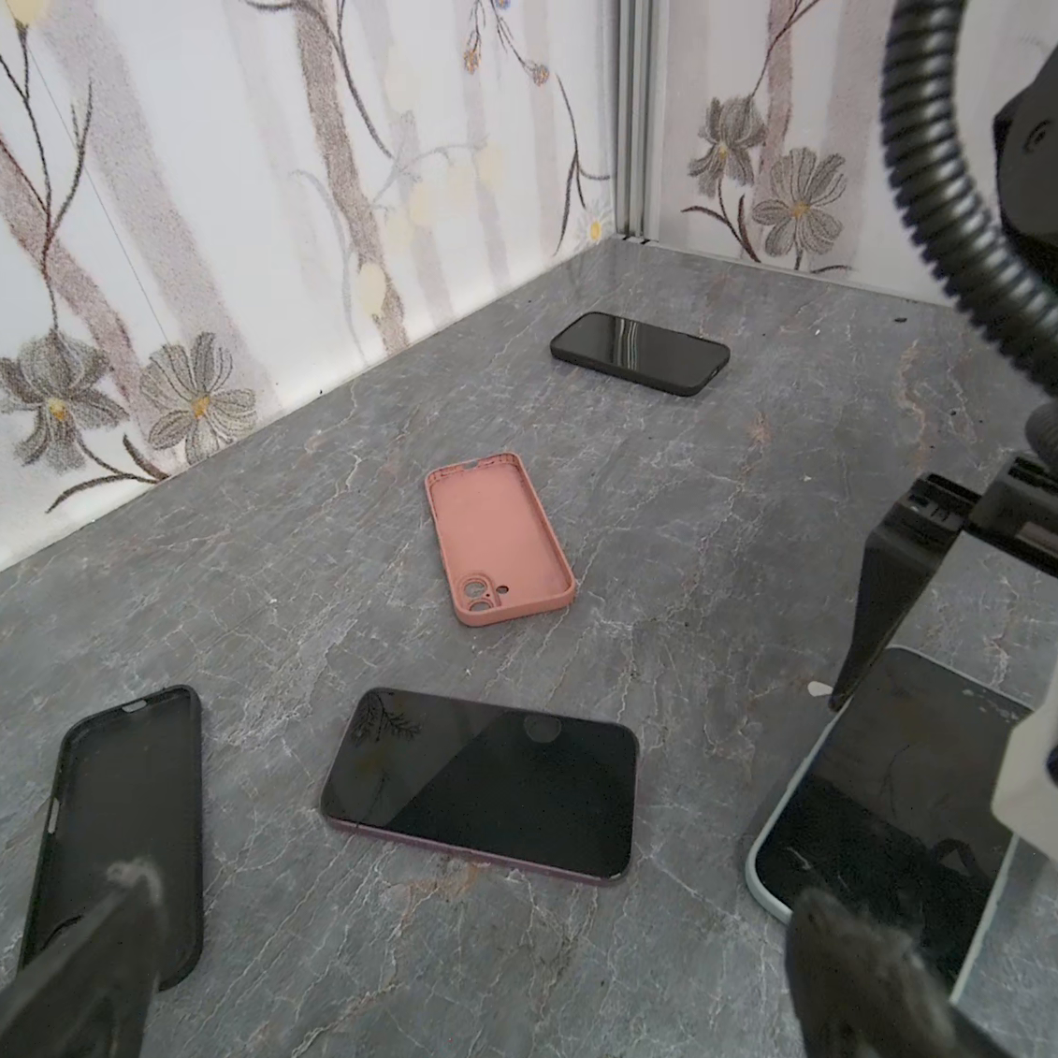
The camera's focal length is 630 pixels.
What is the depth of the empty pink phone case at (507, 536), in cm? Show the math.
Real span ≈ 7.6 cm
Edge pixels: (440, 553), (551, 526)
Span in pixels = √((551 - 440)² + (553 - 526)²) = 114 px
Depth = focal length · real span / span in pixels = 630 · 7.6 / 114 = 42.0 cm
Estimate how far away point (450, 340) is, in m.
0.641
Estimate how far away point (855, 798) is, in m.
0.268
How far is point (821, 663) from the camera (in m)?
0.326
